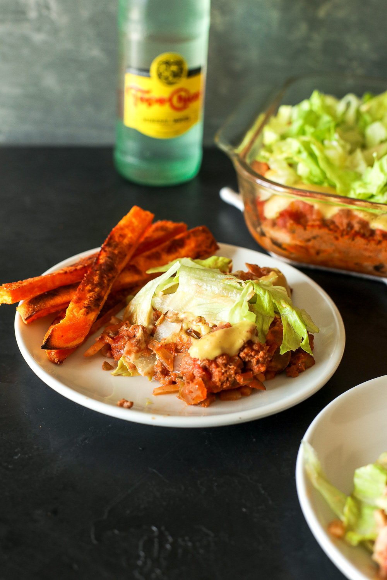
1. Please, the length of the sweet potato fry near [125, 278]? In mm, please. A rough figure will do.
roughly 144 millimetres
